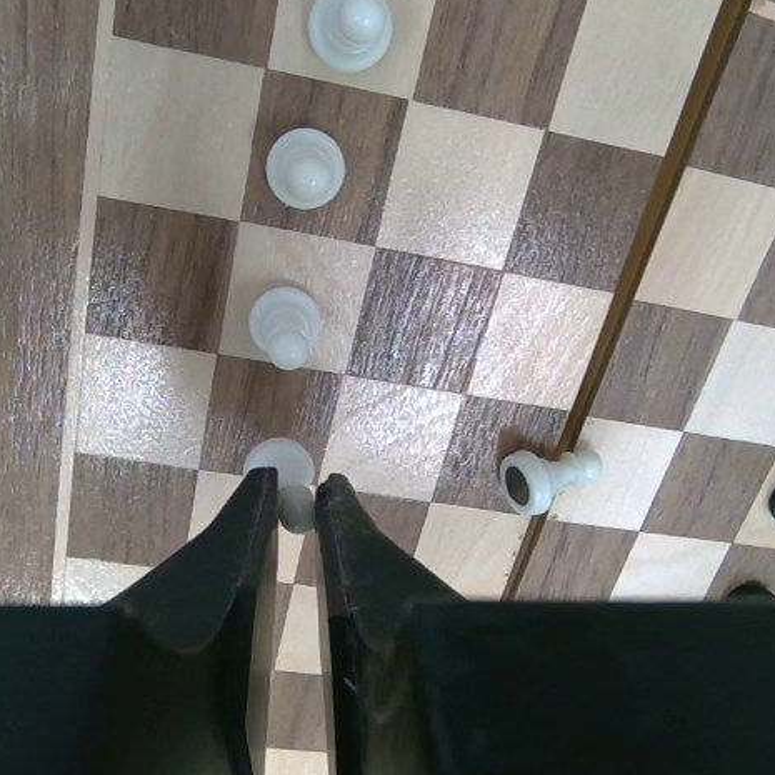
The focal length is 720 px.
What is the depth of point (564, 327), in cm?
16.9
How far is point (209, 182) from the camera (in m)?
0.150
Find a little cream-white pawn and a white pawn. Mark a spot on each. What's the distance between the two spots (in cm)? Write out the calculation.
Little cream-white pawn: pixel (349, 22), depth ~ 13.7 cm
White pawn: pixel (535, 475), depth ~ 17.0 cm
Gap in the image plane ~ 10.1 cm
Depth gap = 17.0 - 13.7 = 3.3 cm
Distance = sqrt(gap in the image plane**2 + depth gap**2) = sqrt(10.1**2 + 3.3**2) = 10.6 cm
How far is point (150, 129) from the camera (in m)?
0.145
